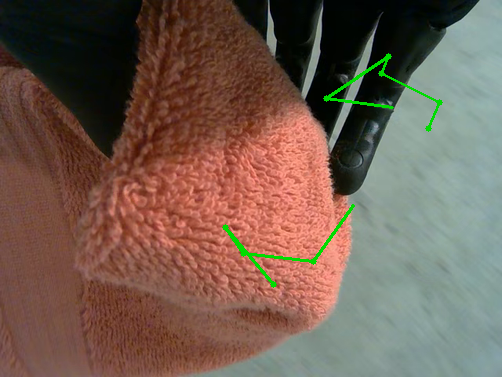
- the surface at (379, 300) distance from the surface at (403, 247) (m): 0.098
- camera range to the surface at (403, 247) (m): 0.530
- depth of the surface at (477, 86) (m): 0.584
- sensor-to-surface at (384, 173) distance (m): 0.551
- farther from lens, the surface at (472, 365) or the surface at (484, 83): surface at (484, 83)
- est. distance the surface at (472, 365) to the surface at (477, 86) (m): 0.495
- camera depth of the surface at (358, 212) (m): 0.538
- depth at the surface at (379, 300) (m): 0.515
